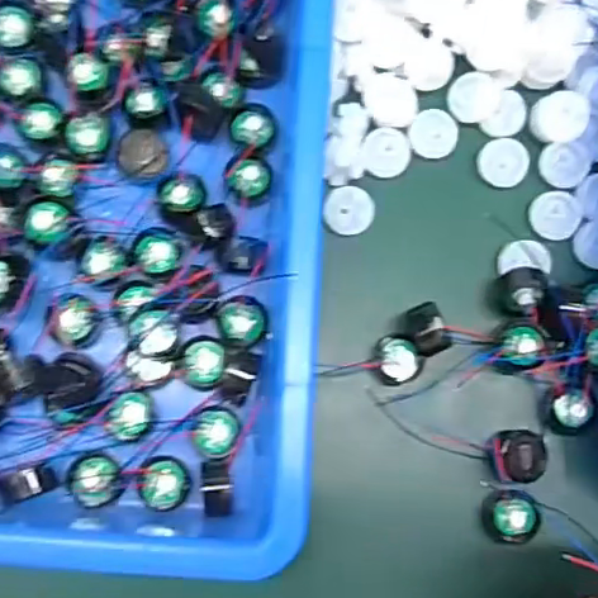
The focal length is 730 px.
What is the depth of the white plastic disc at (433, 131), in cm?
32.2
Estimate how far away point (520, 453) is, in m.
0.291
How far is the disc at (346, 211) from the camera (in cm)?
31.2
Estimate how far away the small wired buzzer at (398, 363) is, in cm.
30.3
